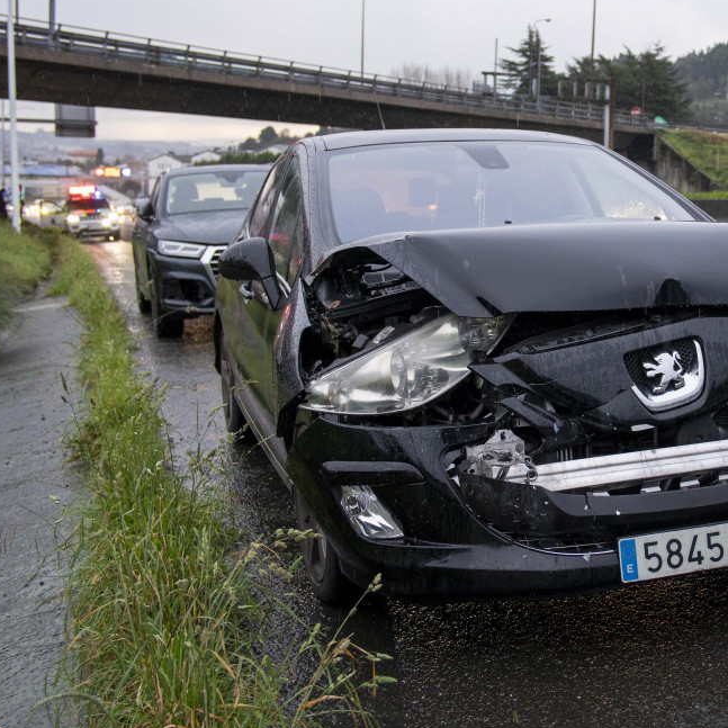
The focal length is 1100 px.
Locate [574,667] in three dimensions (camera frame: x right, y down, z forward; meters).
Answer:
(0.60, 0.86, 3.17)

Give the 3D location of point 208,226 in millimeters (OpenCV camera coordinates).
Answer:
(-1567, -1386, 11028)

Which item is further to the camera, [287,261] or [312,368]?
[287,261]

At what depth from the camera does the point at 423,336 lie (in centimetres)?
312

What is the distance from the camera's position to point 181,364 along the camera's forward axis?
949 centimetres

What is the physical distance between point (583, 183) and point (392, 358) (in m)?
1.93

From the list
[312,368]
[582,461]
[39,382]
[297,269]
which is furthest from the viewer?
[39,382]

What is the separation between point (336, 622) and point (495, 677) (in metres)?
0.62

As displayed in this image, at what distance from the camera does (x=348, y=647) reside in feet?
11.3

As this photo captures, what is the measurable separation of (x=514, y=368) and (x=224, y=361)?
3.49 m

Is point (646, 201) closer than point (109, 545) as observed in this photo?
No

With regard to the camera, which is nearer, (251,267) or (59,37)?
(251,267)

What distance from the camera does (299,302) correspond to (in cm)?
362

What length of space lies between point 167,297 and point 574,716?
8.37m

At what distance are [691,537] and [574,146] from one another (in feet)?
8.15

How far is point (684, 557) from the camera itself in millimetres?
2976

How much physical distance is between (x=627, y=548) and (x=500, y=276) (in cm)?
80

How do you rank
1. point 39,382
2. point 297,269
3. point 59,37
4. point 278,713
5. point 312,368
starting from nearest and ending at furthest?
point 278,713
point 312,368
point 297,269
point 39,382
point 59,37

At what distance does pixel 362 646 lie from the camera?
3.42 m

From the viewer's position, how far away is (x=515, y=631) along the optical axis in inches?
135

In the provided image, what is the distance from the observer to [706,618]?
11.3 ft

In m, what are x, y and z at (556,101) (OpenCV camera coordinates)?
(13.15, -17.92, 74.85)

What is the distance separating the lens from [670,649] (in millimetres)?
3250
